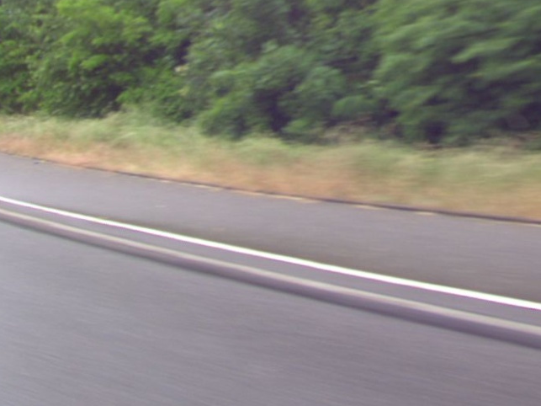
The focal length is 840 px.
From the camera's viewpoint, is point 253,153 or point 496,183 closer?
point 496,183

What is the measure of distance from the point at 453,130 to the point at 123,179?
5.73 meters

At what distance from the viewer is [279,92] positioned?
16335 millimetres

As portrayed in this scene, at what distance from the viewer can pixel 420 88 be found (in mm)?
12426

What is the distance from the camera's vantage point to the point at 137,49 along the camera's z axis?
27.2 meters

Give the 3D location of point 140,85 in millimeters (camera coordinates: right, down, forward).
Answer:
(-3984, -3548, 25926)

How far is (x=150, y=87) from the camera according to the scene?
25435mm

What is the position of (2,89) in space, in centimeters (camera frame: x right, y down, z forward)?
(-1113, -461, 3531)

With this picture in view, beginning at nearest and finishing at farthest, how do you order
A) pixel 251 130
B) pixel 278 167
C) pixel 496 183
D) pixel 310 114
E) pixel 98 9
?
pixel 496 183 < pixel 278 167 < pixel 310 114 < pixel 251 130 < pixel 98 9

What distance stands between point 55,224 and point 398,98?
23.6ft

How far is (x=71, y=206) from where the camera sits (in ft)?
39.2

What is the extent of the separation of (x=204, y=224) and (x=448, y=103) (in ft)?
15.8

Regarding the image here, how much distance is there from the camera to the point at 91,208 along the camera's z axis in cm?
1178

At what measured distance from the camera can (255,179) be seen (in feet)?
40.4

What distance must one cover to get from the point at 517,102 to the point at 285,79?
5.35 meters

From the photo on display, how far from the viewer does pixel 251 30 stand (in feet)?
54.7

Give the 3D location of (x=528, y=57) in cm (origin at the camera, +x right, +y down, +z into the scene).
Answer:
(361, -196, 1138)

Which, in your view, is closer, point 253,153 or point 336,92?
point 253,153

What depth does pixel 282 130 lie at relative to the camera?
17.0 metres

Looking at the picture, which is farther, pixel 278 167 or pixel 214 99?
pixel 214 99

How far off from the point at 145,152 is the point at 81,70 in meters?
12.1

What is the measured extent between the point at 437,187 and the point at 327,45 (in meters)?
10.8

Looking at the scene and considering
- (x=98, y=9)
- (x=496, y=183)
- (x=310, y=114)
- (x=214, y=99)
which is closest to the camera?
(x=496, y=183)
